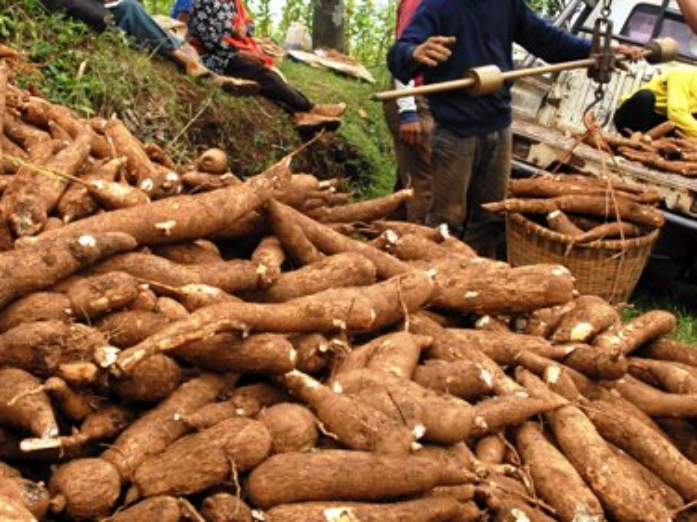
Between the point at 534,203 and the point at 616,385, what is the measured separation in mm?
2247

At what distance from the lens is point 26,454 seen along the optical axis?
2312mm

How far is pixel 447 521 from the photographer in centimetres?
259

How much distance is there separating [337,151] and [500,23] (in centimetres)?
243

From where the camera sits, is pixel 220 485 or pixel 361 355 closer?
pixel 220 485

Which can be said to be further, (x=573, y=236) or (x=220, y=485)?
(x=573, y=236)

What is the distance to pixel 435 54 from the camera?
495cm

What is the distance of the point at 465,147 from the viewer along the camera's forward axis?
5.24 m

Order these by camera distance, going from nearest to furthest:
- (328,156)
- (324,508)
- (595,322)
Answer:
(324,508) < (595,322) < (328,156)

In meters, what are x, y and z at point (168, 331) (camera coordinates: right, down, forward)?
(-0.52, 0.20, 2.61)

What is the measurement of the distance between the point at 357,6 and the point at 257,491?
11972mm

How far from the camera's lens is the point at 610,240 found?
551cm

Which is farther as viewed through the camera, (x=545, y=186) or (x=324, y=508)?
(x=545, y=186)

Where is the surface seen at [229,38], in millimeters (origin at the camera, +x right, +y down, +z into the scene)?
(-945, -1769, 7131)

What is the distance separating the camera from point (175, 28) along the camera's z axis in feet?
23.6

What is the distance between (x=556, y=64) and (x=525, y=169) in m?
1.41

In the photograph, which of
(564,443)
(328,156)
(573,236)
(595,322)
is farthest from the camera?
(328,156)

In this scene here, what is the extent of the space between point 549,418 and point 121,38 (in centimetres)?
427

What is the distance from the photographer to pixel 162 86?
609cm

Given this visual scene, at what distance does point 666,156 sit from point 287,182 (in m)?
3.92

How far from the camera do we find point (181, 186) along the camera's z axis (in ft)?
11.7

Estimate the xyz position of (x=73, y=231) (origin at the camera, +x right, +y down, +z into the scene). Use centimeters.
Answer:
(-92, -10, 299)

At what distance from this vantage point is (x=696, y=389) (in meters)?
3.53
